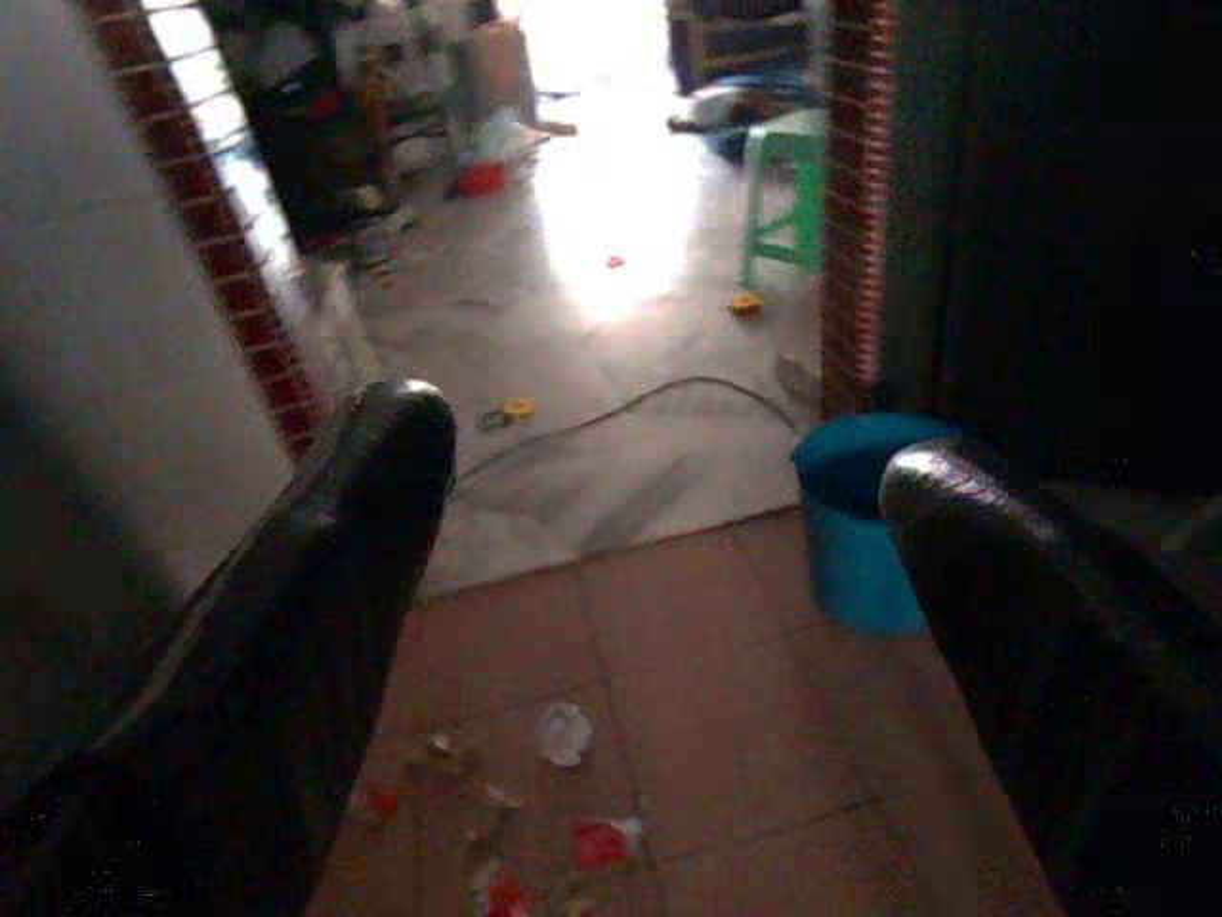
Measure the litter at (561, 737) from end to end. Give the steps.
True span ~ 8.2 cm
Edge pixels: (550, 761), (577, 707)
Span in the image = sqrt((577 - 550)**2 + (761 - 707)**2) = 60 px
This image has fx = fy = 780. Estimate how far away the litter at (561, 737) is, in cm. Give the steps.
Distance = focal length * true span / span in the image = 780 * 8.2 / 60 = 106.6 cm
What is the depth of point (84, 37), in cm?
86.9
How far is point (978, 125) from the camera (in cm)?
106.9
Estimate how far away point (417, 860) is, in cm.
98.2
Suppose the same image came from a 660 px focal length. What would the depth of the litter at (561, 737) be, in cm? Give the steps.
Distance = focal length * true span / span in the image = 660 * 8.2 / 60 = 90.2 cm
